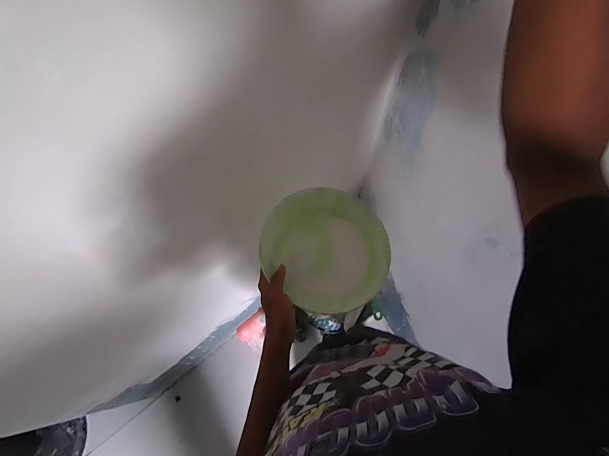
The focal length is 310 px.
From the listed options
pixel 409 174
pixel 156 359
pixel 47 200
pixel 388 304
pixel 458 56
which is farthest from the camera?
pixel 388 304

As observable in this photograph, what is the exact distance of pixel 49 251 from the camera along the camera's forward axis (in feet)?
2.866

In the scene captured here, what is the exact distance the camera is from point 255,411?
438mm

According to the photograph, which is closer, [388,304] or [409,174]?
[409,174]

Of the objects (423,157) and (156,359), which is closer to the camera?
(423,157)

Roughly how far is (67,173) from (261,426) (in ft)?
2.868

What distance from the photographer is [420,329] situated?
3.545ft

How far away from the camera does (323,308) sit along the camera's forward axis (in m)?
0.497

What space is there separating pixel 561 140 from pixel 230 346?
1.522 metres

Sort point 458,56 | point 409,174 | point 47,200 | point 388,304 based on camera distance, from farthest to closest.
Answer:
point 388,304 > point 47,200 > point 409,174 > point 458,56

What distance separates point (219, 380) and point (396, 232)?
1.122 metres

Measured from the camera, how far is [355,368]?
0.375m

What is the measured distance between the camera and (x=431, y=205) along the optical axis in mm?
698

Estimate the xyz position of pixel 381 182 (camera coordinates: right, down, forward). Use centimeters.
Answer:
(21.3, -12.6, 86.5)

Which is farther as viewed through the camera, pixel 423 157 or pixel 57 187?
pixel 57 187

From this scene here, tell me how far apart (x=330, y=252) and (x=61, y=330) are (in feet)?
2.872

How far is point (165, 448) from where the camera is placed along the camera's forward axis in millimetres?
1388

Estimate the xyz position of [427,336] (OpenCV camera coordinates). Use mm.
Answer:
(415, 366, 1058)

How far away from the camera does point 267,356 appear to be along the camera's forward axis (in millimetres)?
466

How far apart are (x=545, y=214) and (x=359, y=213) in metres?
0.314

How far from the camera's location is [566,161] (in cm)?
25.0

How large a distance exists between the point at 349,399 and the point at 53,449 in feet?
5.699

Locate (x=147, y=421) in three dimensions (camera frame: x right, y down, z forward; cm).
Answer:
(-70.8, 87.4, 140.6)
